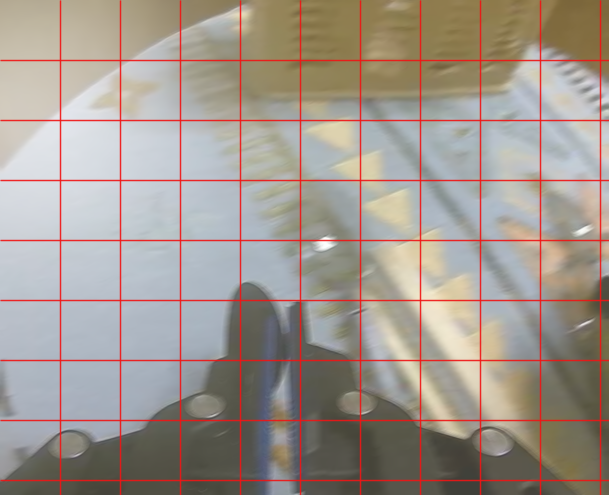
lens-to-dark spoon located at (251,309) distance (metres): 0.119
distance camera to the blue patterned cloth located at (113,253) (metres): 0.191
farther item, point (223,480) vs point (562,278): point (562,278)
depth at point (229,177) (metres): 0.218
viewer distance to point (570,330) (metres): 0.197
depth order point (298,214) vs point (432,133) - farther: point (432,133)
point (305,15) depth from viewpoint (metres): 0.199
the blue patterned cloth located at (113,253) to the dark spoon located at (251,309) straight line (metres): 0.105
